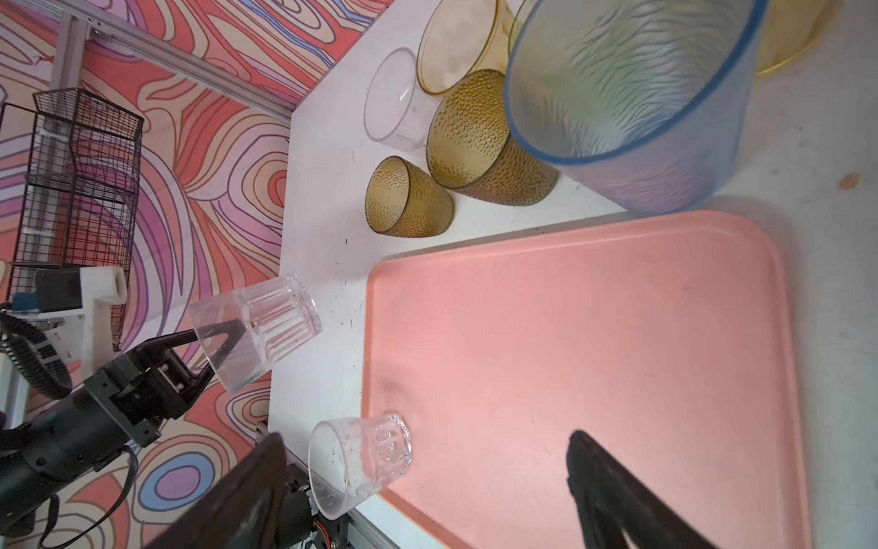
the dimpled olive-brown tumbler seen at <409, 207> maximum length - 9.3 centimetres
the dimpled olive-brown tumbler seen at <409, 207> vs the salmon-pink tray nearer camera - the salmon-pink tray
